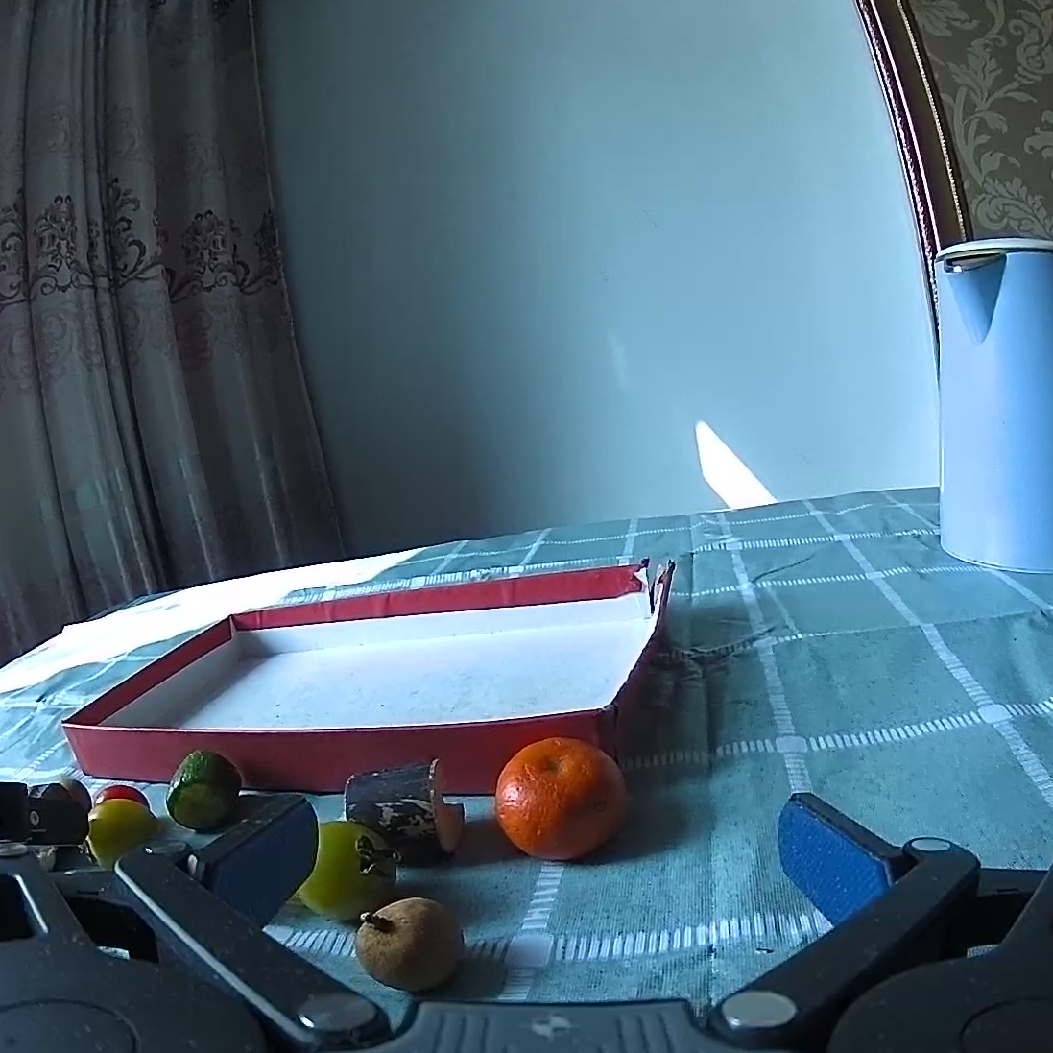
Would a ruler show the orange located at (x=559, y=801) as wider than 20mm? Write 1 for yes and 0 for no.
1

Let me check the distance from the green tomato located at (x=351, y=879) to the red box located at (x=458, y=676). In millimeters, please. Just the number.
200

Which has the larger depth value, the red box located at (x=458, y=676) or the green tomato located at (x=351, y=879)?
red box

Depth of the orange located at (x=559, y=801) from the viewer? In millimeters, please. Just the number.
226

